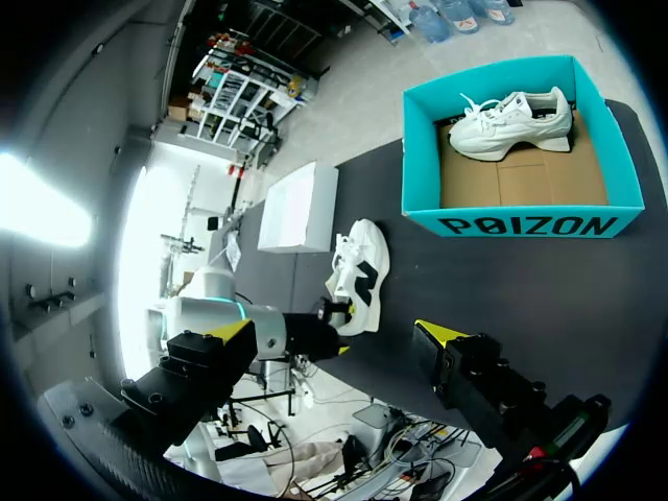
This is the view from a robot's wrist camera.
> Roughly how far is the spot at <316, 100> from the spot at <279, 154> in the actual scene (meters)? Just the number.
1.09
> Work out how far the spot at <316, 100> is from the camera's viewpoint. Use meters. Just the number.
2.75
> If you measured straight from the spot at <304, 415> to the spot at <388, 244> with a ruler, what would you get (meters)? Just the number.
2.23
